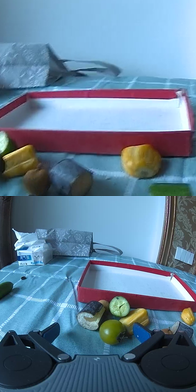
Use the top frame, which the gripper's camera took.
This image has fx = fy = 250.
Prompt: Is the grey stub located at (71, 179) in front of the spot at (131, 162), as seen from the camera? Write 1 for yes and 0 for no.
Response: 1

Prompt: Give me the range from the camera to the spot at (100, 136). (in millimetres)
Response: 307

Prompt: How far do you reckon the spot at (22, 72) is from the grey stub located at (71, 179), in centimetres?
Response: 50.0

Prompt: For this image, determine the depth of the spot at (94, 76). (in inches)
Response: 30.1

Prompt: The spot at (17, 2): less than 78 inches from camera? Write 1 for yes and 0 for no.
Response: 1

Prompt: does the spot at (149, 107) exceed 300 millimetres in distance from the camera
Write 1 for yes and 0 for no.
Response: 1

